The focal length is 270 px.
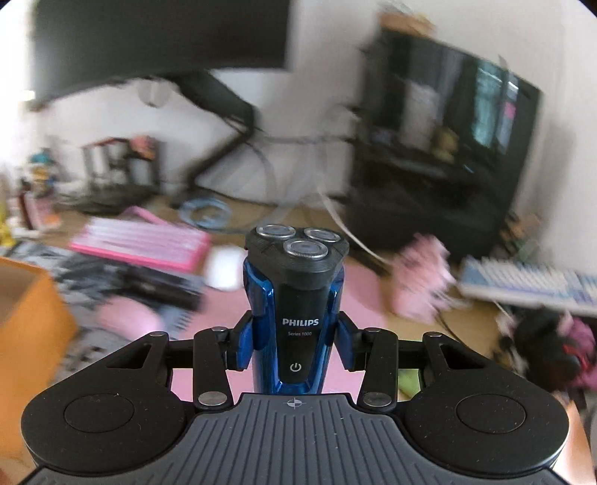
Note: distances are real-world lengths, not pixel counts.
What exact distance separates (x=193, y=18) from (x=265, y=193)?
0.457 meters

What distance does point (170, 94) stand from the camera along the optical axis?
566 millimetres

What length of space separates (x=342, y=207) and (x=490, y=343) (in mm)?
384

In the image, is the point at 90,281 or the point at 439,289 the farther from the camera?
the point at 90,281

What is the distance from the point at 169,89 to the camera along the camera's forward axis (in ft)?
1.828

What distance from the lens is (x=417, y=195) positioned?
483 mm

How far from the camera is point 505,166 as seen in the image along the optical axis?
406mm

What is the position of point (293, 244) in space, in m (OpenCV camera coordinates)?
(-0.001, -0.002, 0.108)

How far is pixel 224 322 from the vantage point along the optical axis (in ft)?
1.230

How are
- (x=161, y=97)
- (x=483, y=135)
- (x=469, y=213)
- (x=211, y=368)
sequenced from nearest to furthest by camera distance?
(x=211, y=368) → (x=483, y=135) → (x=469, y=213) → (x=161, y=97)

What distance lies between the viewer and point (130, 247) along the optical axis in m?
0.463

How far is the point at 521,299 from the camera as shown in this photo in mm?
362

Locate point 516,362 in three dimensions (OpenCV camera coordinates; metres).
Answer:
(0.354, 0.181, 0.314)

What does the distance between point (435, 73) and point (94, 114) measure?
2.810ft

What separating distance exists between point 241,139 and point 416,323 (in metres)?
0.517

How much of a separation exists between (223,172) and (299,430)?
687 millimetres

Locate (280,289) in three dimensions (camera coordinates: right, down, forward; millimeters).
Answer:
(-5, 15, 103)

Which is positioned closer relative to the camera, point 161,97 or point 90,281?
point 90,281

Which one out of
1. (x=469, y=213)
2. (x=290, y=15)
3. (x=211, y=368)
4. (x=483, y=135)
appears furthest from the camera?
(x=469, y=213)

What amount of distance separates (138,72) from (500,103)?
2.037 ft

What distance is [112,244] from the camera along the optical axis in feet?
1.522

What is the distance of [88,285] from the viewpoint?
392 mm

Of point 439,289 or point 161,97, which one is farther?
point 161,97
